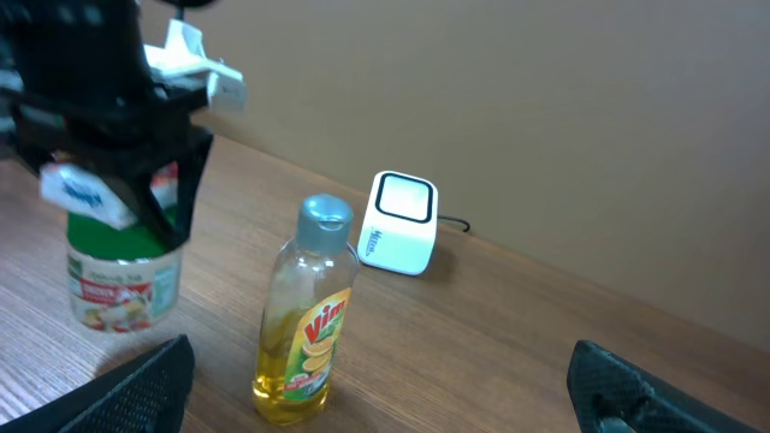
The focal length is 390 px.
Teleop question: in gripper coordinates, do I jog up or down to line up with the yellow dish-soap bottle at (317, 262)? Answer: down
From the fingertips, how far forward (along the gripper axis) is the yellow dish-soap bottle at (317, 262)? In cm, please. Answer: 12.2
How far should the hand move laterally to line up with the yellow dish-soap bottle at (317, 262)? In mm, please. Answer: left 38
